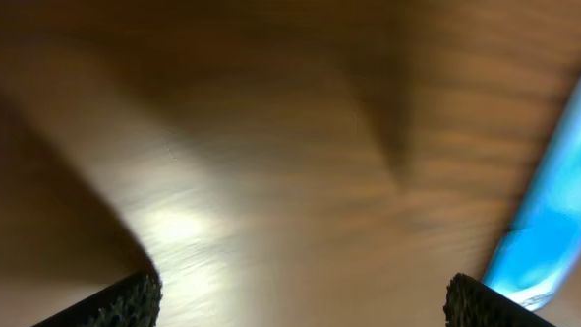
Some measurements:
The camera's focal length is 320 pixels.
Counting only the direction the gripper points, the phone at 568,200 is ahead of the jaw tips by 8 cm.
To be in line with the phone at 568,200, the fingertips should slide 14 cm to the right.
